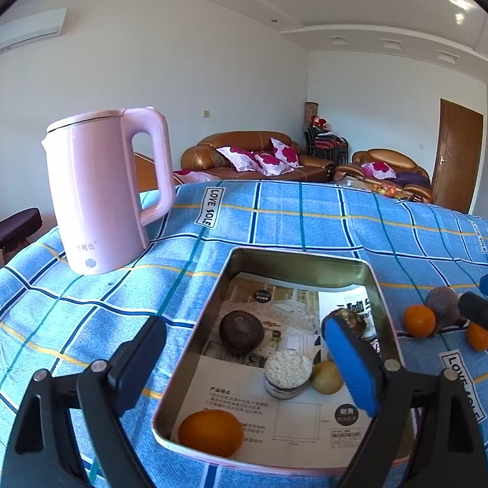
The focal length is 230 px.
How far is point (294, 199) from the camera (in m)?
0.393
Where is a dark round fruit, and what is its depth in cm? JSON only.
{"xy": [241, 332], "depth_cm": 17.4}
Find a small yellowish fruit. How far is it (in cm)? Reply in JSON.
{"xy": [326, 377], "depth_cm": 13.9}
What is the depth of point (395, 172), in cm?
281.0
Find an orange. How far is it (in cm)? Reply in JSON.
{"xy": [211, 433], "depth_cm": 9.9}
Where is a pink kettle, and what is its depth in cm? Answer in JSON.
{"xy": [101, 195], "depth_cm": 24.3}
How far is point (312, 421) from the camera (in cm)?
12.8
